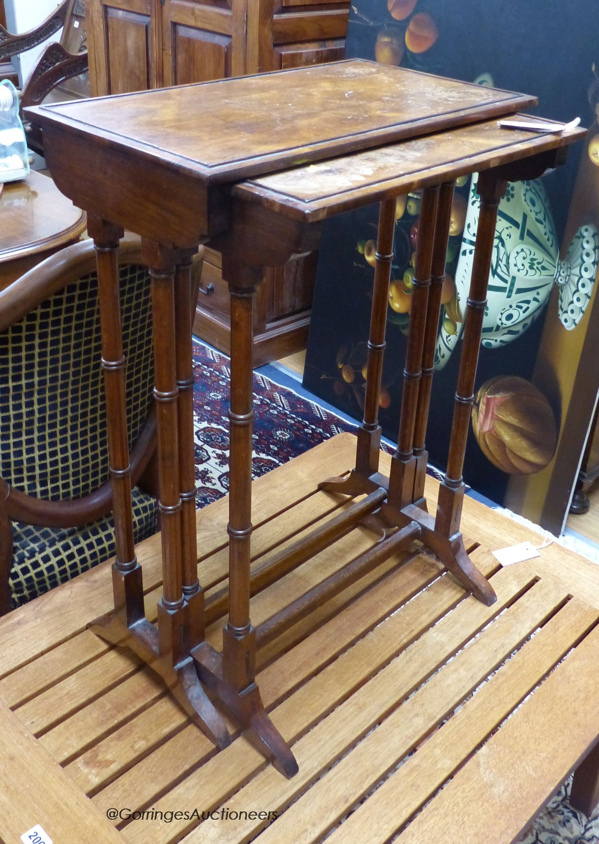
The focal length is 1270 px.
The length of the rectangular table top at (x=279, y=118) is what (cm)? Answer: 49 cm.
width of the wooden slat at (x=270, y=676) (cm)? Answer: 6 cm.
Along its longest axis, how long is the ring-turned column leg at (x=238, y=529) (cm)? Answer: 52 cm.
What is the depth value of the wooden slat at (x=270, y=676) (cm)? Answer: 140 cm.
